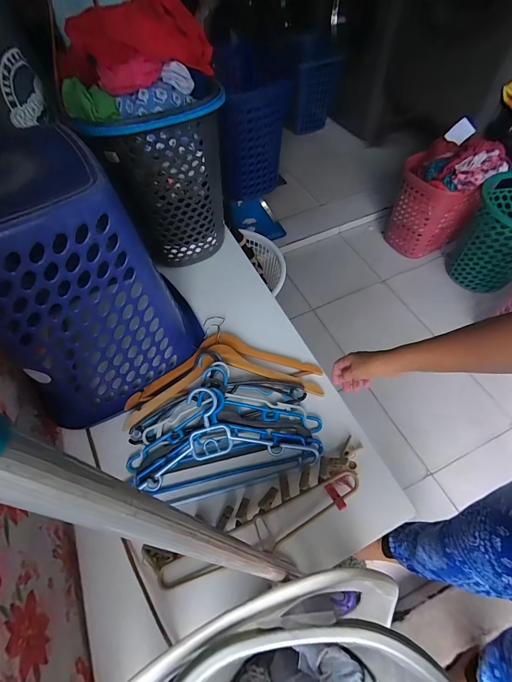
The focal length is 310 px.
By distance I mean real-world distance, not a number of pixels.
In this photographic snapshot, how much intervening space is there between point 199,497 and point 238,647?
32.3 centimetres

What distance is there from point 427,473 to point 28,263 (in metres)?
1.24

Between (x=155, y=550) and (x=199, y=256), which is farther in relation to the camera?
(x=199, y=256)

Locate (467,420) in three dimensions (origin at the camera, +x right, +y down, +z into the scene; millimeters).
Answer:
(812, 305, 1188)

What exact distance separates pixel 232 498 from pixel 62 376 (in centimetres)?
39.6

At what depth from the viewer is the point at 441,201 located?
4.207ft

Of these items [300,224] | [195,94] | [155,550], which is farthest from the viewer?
[300,224]

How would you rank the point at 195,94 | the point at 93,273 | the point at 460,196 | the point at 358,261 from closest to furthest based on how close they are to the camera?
the point at 93,273 < the point at 195,94 < the point at 460,196 < the point at 358,261

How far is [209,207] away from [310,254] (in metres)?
0.97

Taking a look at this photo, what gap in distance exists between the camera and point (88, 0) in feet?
2.40

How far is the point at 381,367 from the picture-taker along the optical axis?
50.1 cm

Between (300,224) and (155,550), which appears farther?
(300,224)

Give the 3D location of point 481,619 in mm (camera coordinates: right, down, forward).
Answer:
(579, 716, 795)

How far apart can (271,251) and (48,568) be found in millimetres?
1158

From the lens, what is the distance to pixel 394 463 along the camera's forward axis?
3.548 feet

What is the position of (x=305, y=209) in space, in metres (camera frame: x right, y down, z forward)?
(0.291, -0.772, 1.820)

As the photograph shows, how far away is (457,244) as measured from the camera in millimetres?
1490

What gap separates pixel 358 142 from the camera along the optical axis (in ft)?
6.98

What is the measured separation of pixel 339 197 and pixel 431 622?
188.3cm

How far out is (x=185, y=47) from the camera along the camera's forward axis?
60.5 cm

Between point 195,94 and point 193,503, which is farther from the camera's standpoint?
point 195,94

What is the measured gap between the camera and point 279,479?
58.9 centimetres

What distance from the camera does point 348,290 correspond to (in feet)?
5.21
